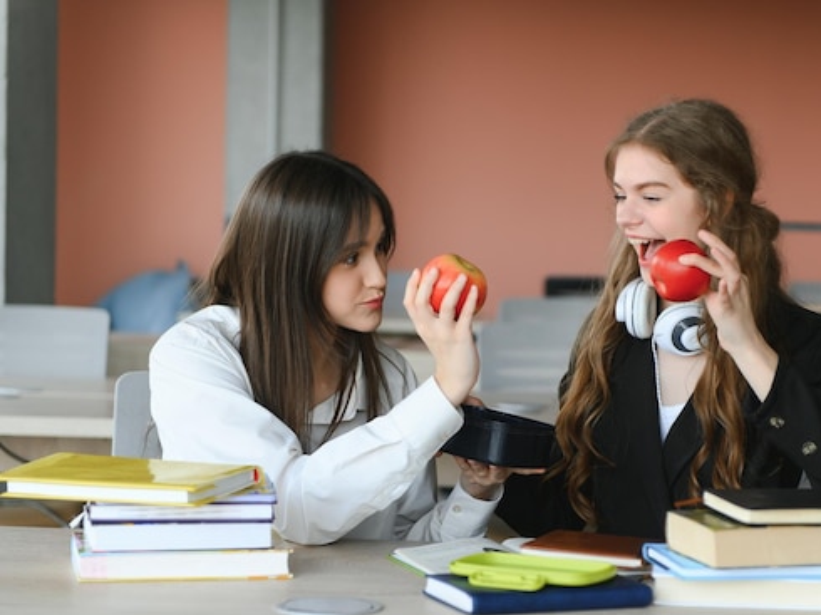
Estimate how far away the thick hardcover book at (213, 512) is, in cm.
233.0
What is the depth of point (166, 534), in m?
2.333
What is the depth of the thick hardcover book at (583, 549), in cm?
240.7
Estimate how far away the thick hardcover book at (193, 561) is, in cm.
233.1
